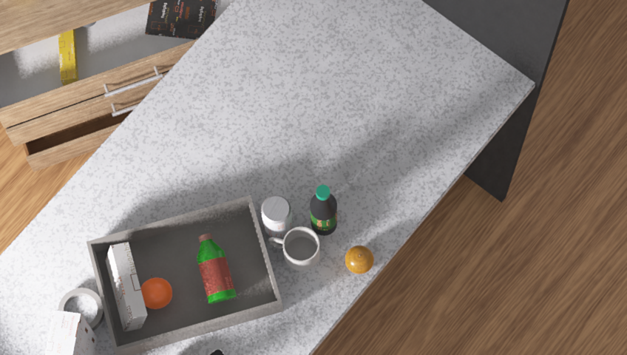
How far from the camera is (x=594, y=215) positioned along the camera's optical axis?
4.422 meters

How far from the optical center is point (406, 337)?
4.315 m

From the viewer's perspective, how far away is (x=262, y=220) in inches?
135.45

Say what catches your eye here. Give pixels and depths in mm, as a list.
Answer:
- box (126, 287): 3347 mm

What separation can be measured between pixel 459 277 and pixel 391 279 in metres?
0.194

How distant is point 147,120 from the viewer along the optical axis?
3.585 m

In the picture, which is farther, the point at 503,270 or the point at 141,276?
the point at 503,270

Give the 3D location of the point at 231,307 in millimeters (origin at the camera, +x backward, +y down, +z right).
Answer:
(-3433, 290, -183)

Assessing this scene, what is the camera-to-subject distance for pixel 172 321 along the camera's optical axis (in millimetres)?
3425

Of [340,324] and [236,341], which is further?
[340,324]

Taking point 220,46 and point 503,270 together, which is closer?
point 220,46

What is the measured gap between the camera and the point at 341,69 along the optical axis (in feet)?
11.870

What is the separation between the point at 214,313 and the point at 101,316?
249 millimetres

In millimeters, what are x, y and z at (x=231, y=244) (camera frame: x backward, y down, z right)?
(-3480, 152, -185)

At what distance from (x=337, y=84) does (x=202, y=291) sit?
0.587m

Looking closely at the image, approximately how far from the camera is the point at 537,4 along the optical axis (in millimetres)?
3262

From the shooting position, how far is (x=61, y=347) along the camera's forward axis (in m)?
3.179

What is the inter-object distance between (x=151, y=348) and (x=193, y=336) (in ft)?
0.319
